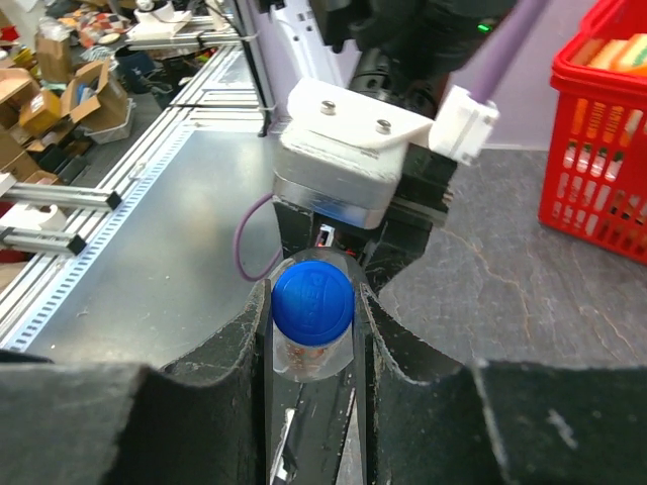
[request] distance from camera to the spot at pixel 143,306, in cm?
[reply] 57.2
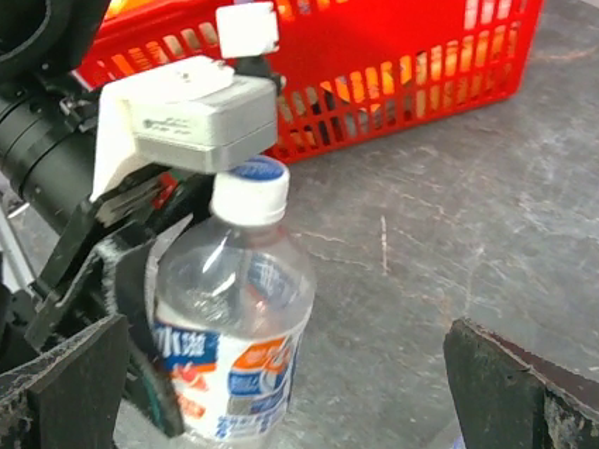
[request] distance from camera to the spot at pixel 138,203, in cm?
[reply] 22.9
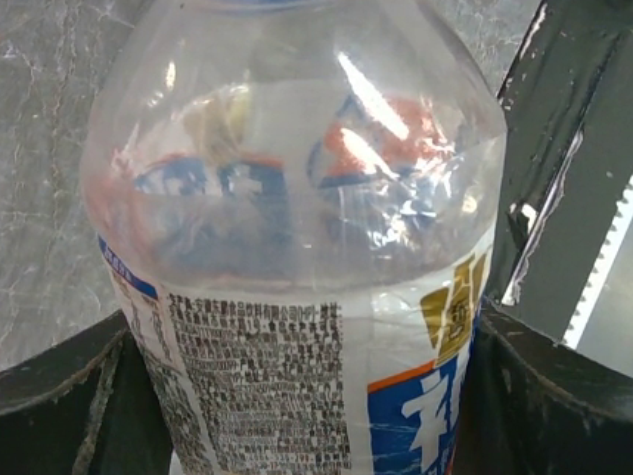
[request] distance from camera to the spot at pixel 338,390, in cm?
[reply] 8.3
